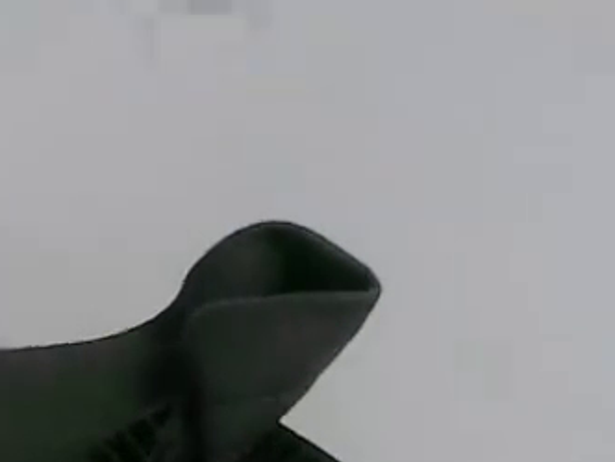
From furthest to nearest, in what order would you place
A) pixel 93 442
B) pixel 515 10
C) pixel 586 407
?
pixel 586 407
pixel 515 10
pixel 93 442

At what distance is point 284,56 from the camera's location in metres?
0.363

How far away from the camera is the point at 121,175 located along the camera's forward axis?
14.68 inches

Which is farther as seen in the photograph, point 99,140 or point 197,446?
point 99,140

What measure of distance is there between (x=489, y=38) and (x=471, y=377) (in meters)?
0.163

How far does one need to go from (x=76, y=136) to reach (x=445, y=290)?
0.603ft

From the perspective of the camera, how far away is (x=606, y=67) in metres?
0.358

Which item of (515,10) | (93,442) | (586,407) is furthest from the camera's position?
(586,407)

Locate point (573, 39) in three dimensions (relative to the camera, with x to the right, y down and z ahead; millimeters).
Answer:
(110, -79, 357)

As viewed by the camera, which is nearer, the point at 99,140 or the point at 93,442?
the point at 93,442

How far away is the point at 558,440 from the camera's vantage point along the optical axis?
1.372ft

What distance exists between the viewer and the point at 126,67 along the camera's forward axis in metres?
0.356

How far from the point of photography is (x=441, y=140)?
373 millimetres

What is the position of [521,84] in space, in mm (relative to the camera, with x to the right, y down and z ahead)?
(91, -62, 363)

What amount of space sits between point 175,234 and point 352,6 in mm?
129

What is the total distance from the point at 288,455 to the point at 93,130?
277mm

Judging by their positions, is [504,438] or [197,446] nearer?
[197,446]

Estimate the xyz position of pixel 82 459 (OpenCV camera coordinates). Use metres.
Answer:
(-0.028, 0.029, 0.103)

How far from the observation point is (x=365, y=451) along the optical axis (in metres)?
0.424

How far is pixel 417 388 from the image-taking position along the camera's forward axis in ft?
1.372

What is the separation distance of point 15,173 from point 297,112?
0.128m

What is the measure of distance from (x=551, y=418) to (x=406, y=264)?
0.107 m

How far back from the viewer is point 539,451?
0.423 metres
